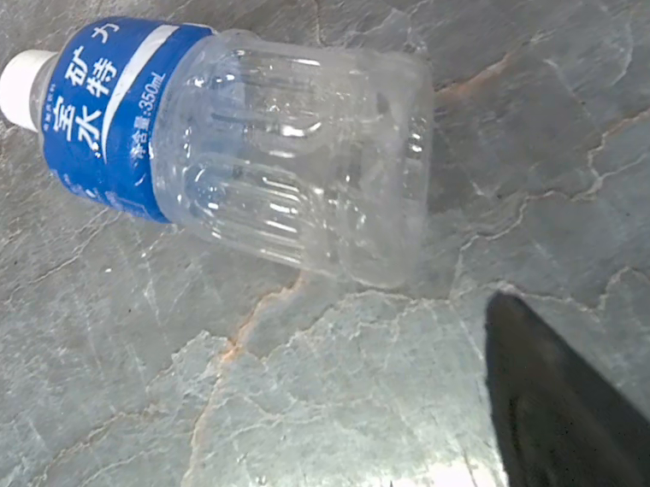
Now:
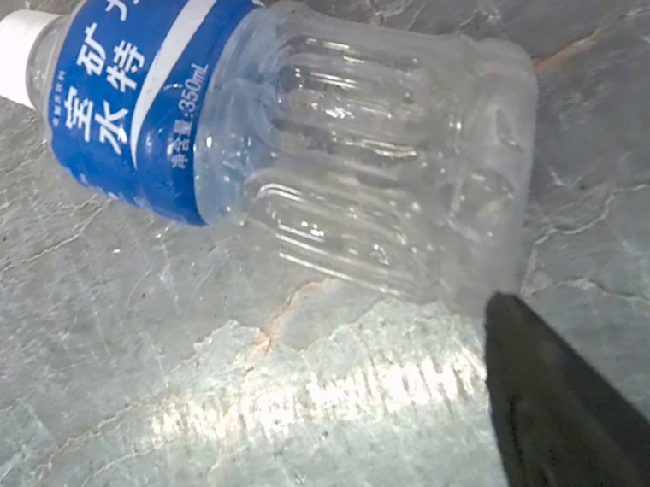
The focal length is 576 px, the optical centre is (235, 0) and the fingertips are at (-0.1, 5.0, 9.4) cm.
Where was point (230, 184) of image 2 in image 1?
[181, 173]
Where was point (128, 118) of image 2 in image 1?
[101, 118]
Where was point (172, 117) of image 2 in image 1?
[133, 115]
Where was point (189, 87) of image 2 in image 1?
[148, 90]
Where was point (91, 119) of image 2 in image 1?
[72, 121]
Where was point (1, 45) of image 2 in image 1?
[12, 76]
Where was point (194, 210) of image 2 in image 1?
[151, 197]
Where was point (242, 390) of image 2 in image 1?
[211, 397]
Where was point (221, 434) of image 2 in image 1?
[192, 441]
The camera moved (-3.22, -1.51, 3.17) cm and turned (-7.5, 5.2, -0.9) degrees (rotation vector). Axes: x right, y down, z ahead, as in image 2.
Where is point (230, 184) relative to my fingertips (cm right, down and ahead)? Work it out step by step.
Same point in image 1: (181, 173)
Lens distortion: small
With the camera's turn undone = (181, 173) rotated by (7.5, -5.2, 0.9) degrees = (128, 94)
Parallax in x = 128 - 230 = -102 px
Pixels from centre = 128 - 235 = -107 px
Depth = (focal length × move right - pixels from centre × move ahead) / parallax = (576 × (-3.22) - (-107) × 3.17) / (-102) = (-1854.72 - (-339.19)) / (-102) = -1515.53 / (-102) = 14.9 cm
Right of the camera ≈ -0.1 cm
Down from the camera ≈ 4.4 cm
From the fingertips = (right, down, depth) - fingertips = (-0.1, 4.4, 14.9) - (-0.1, 5.0, 9.4) = (0.0, -0.6, 5.5) cm
Would the fingertips close on that exact spot? no
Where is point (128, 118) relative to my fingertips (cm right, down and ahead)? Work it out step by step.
Same point in image 1: (101, 118)
Lens distortion: small
With the camera's turn undone = (101, 118) rotated by (7.5, -5.2, 0.9) degrees = (46, 40)
Parallax in x = 46 - 128 = -82 px
Pixels from centre = 46 - 235 = -189 px
Depth = (focal length × move right - pixels from centre × move ahead) / parallax = (576 × (-3.22) - (-189) × 3.17) / (-82) = (-1854.72 - (-599.13)) / (-82) = -1255.59 / (-82) = 15.3 cm
Right of the camera ≈ -2.8 cm
Down from the camera ≈ 2.9 cm
From the fingertips = (right, down, depth) - fingertips = (-2.8, 2.9, 15.3) - (-0.1, 5.0, 9.4) = (-2.7, -2.1, 5.9) cm
Would the fingertips close on that exact spot? no
